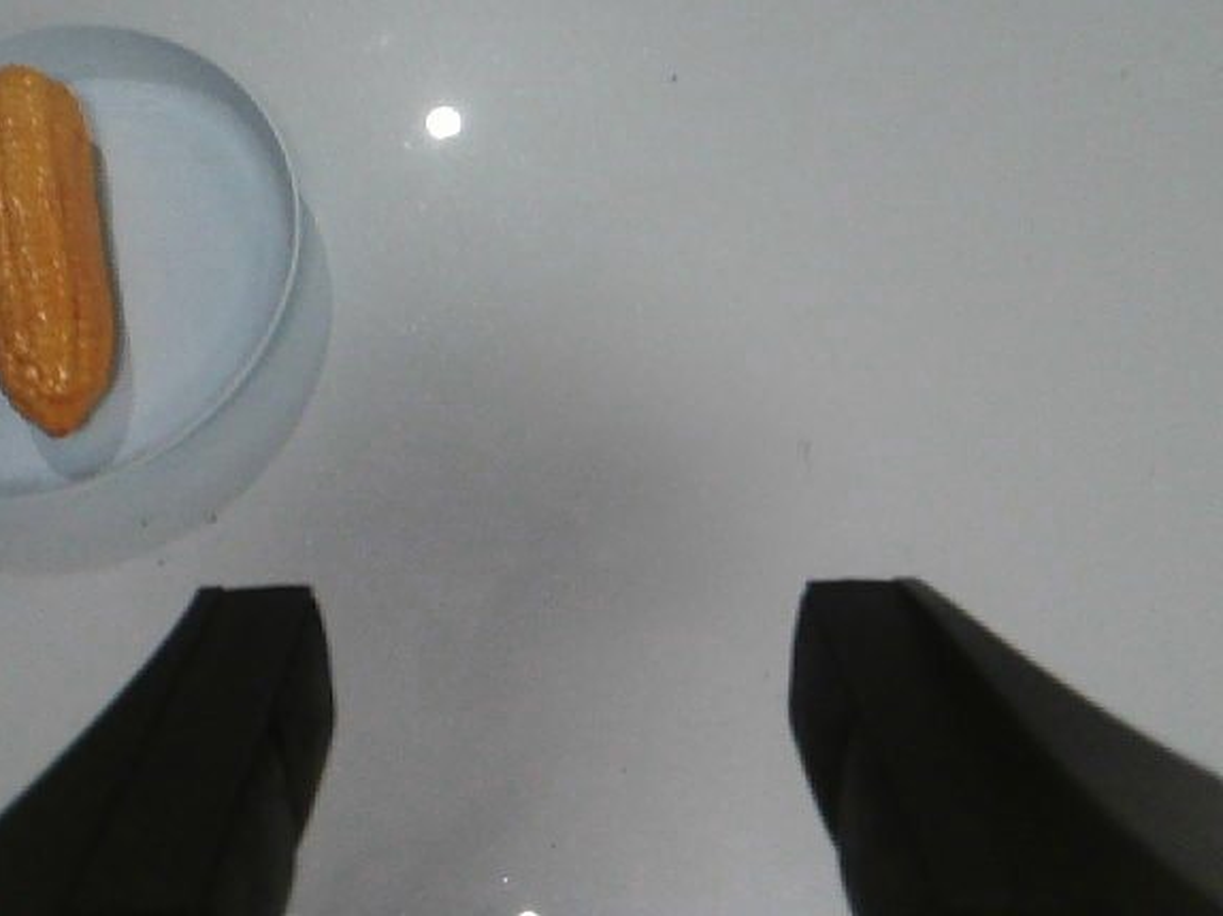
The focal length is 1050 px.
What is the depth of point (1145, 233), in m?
0.369
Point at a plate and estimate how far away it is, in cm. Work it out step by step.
Location: (212, 233)
Opposite edges: (93, 28), (93, 535)
Apparent size = 535 - 28 = 507 px
Physical size ~ 19.0 cm
Distance = focal length * physical size / apparent size = 1050 * 19.0 / 507 = 39.3 cm
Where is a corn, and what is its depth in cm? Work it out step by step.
Location: (18, 137)
Opposite edges: (2, 69), (74, 428)
Apparent size = sqrt((74 - 2)**2 + (428 - 69)**2) = 366 px
Physical size ~ 12.7 cm
Distance = focal length * physical size / apparent size = 1050 * 12.7 / 366 = 36.4 cm
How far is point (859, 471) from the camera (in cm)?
35.0
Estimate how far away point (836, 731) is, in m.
0.098
